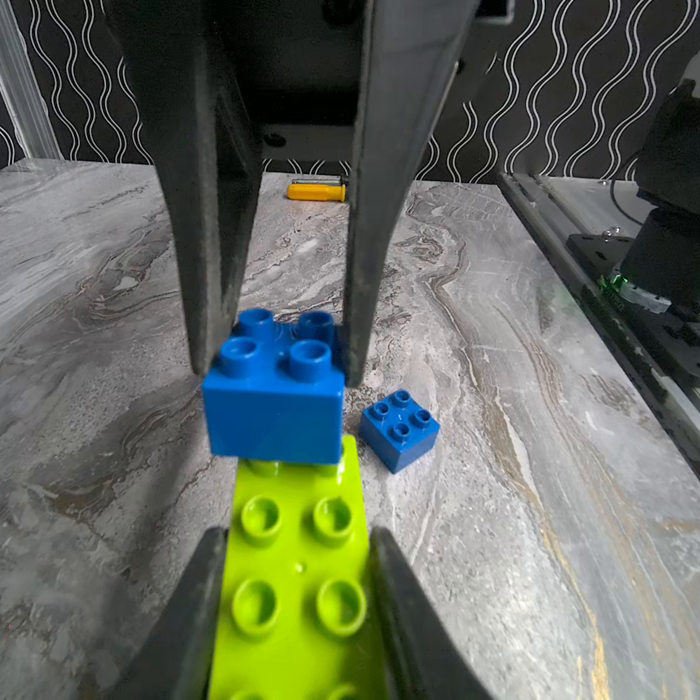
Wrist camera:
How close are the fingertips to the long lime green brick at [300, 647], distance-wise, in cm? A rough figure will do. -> 3 centimeters
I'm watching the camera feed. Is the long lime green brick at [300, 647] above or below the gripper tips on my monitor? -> below
